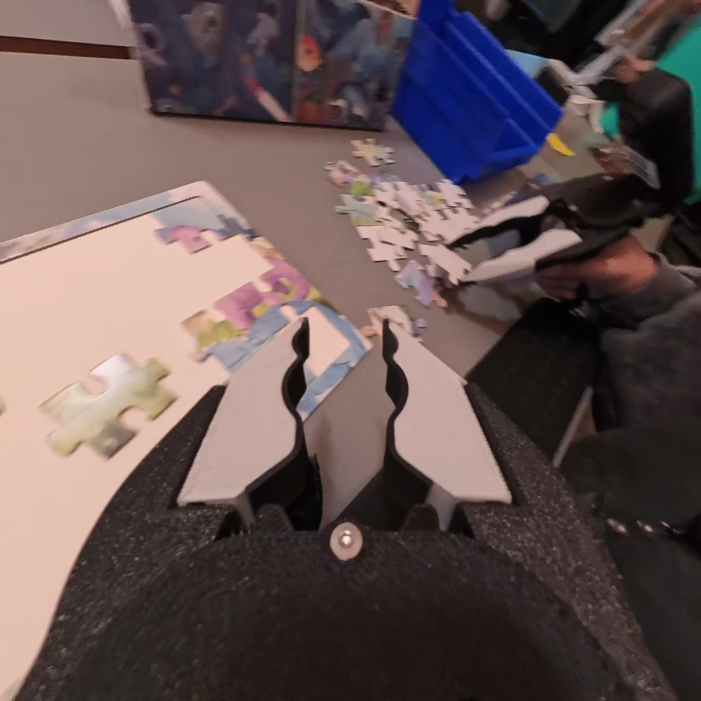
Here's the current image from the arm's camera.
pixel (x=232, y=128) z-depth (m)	0.310
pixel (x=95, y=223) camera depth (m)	0.213
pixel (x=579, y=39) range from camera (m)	2.110
